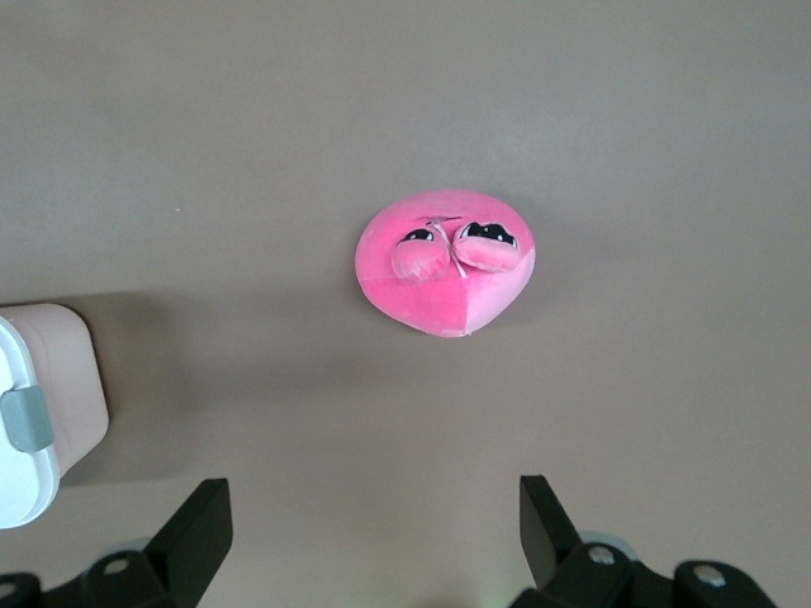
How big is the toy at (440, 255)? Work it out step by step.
True span ≈ 16.3 cm
Endpoints: (371, 221), (517, 294)
Apparent span = sqrt((517 - 371)^2 + (294 - 221)^2) = 163 px
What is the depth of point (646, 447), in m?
0.623
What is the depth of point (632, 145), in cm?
55.1
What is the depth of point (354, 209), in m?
0.576
